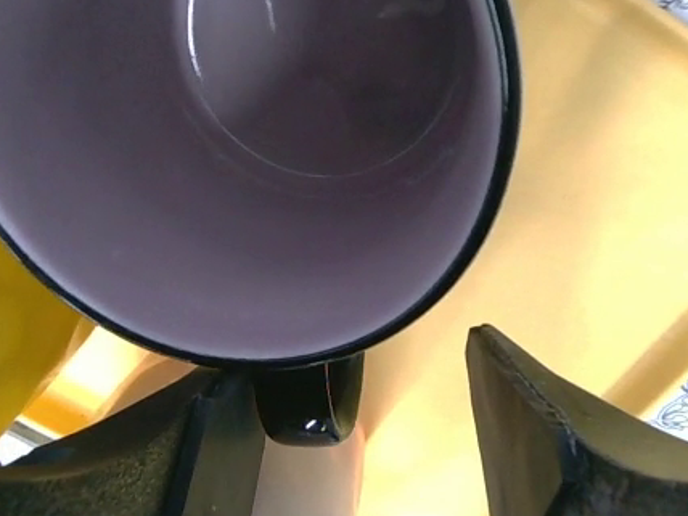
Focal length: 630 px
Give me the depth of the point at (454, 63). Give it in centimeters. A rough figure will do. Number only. 14
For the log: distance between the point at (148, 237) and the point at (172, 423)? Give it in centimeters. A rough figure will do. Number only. 4
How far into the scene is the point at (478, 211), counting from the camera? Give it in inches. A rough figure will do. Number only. 3
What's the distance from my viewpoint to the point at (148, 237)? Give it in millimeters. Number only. 121
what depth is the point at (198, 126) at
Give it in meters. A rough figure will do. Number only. 0.15
